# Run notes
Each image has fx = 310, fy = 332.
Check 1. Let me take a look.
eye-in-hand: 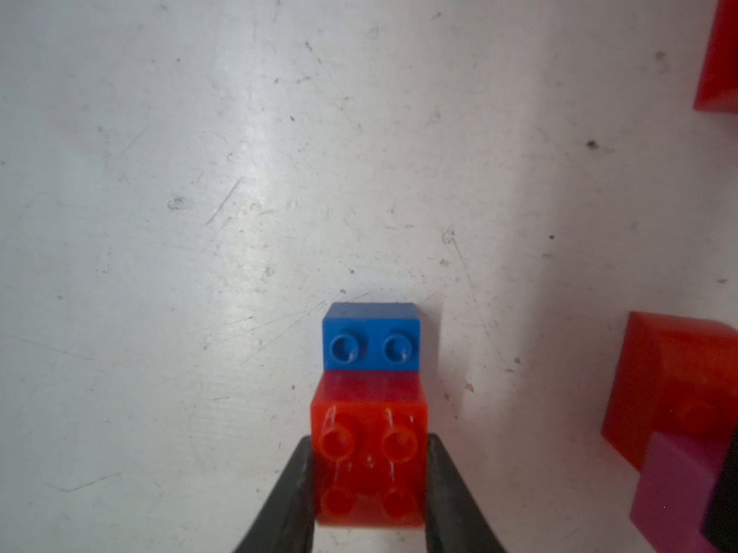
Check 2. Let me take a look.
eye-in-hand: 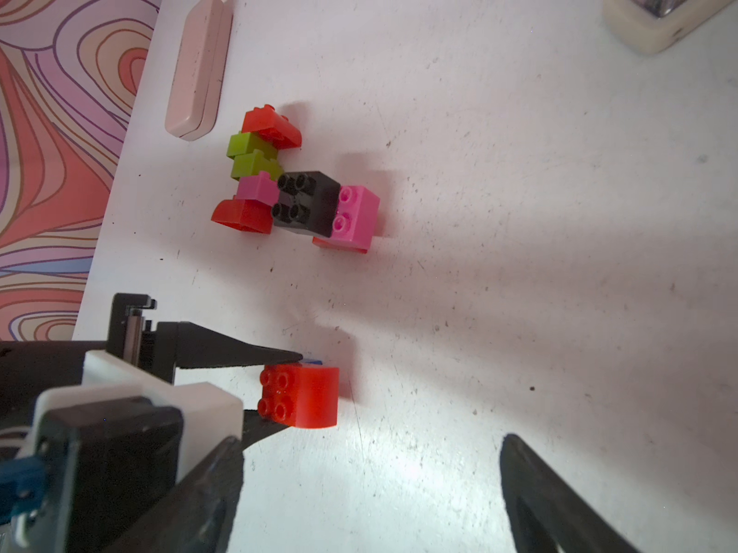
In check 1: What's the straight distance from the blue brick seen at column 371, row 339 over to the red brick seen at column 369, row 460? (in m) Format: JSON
{"answer_m": 0.032}
